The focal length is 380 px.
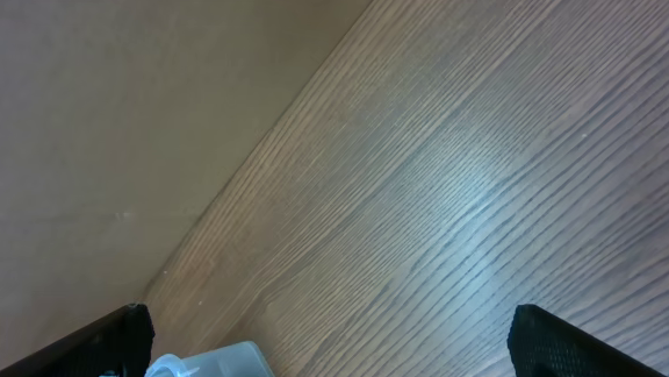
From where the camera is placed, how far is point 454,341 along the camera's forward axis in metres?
0.385

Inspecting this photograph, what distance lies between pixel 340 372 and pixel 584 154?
1.132 ft

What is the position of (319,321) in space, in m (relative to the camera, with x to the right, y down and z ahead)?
(-0.018, 0.162, 0.460)

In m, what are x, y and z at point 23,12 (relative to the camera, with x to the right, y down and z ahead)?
(-0.209, -0.118, 0.246)

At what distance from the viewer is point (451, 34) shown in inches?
15.92

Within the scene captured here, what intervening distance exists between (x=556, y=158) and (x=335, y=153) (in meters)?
0.234

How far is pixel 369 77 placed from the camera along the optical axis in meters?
0.446

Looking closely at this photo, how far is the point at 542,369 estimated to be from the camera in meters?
0.082

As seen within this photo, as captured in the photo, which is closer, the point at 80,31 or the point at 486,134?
the point at 80,31

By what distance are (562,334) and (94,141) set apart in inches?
15.68

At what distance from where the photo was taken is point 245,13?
0.357 metres

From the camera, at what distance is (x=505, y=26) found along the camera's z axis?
0.379 m

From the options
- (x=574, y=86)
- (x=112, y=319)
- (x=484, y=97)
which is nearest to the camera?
(x=112, y=319)

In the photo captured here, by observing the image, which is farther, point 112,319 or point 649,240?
point 649,240

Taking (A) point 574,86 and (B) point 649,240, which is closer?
(B) point 649,240

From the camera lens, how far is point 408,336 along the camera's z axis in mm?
408

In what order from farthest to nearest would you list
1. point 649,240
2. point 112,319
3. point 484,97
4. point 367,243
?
point 367,243, point 484,97, point 649,240, point 112,319

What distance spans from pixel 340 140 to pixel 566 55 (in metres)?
0.243

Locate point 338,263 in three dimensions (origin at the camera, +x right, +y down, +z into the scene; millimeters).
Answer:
(5, 90, 453)

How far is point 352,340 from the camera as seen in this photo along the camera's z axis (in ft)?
1.437

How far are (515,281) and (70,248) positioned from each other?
1.615 ft

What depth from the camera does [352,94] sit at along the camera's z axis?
0.456 m

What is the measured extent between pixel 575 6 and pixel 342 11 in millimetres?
234
